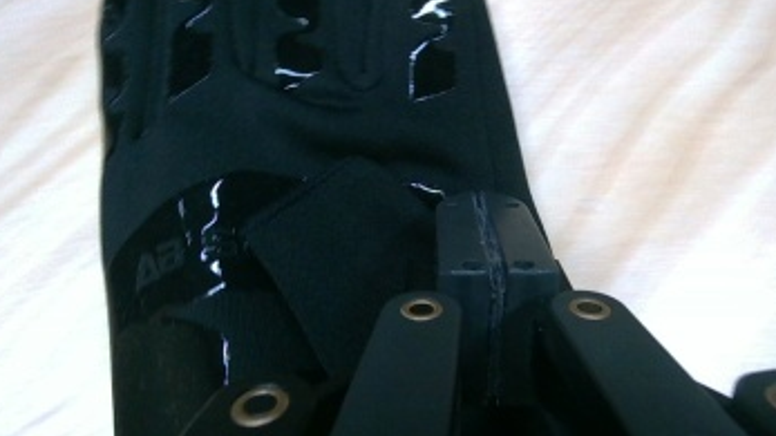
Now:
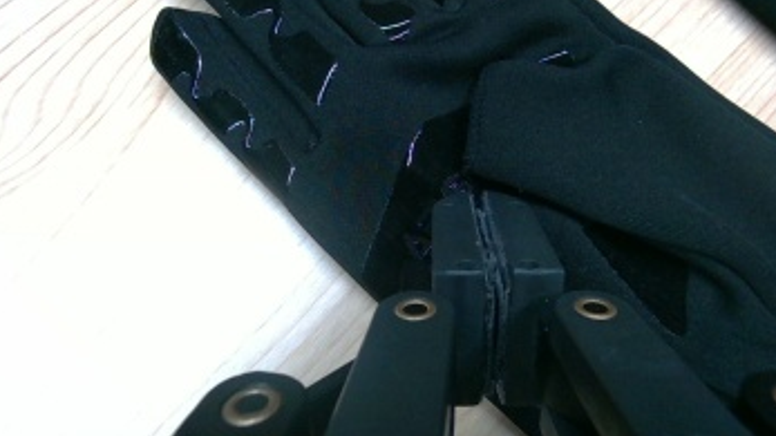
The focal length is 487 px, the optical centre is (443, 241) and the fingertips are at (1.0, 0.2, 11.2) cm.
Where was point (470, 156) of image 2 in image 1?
[767, 393]
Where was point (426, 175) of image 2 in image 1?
[753, 407]
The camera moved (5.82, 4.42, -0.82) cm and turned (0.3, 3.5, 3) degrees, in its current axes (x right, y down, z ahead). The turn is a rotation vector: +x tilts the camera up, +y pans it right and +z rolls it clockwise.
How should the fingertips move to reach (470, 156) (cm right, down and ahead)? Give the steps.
Match in image 1: (767, 393)
Lens distortion: small
Without the rotation = (767, 393) rotated by (-0.3, -3.5, -3) degrees = (733, 374)
Disparity in x = 733 − 470 = 263 px
Pixels from centre = 733 − 443 = 290 px
Depth = (focal length × move right − pixels from centre × move ahead) / disparity = (487 × 5.82 − 290 × (-0.82)) / 263 = (2834.34 − (-237.8)) / 263 = 3072.14 / 263 = 11.7 cm
Right of the camera = (x − centre x) × depth / focal length = (470 − 443) × 11.7 / 487 = 0.6 cm
Down from the camera = (y − centre y) × depth / focal length = (156 − 241) × 11.7 / 487 = -2.0 cm
Offset = (right, down, depth) − fingertips = (0.6, -2.0, 11.7) − (1.0, 0.2, 11.2) = (-0.4, -2.2, 0.5) cm
If I closed now, would that point be between the fingertips? no
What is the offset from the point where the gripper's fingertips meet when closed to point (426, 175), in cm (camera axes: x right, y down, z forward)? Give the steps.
Match in image 1: (753, 407)
Lens distortion: small
Without the rotation = (753, 407) rotated by (-0.3, -3.5, -3) degrees = (721, 389)
Disparity in x = 721 − 426 = 295 px
Pixels from centre = 721 − 443 = 278 px
Depth = (focal length × move right − pixels from centre × move ahead) / disparity = (487 × 5.82 − 278 × (-0.82)) / 295 = (2834.34 − (-227.96)) / 295 = 3062.3 / 295 = 10.4 cm
Right of the camera = (x − centre x) × depth / focal length = (426 − 443) × 10.4 / 487 = -0.4 cm
Down from the camera = (y − centre y) × depth / focal length = (175 − 241) × 10.4 / 487 = -1.4 cm
Offset = (right, down, depth) − fingertips = (-0.4, -1.4, 10.4) − (1.0, 0.2, 11.2) = (-1.4, -1.6, -0.8) cm
If I closed now, would that point be between the fingertips? maybe
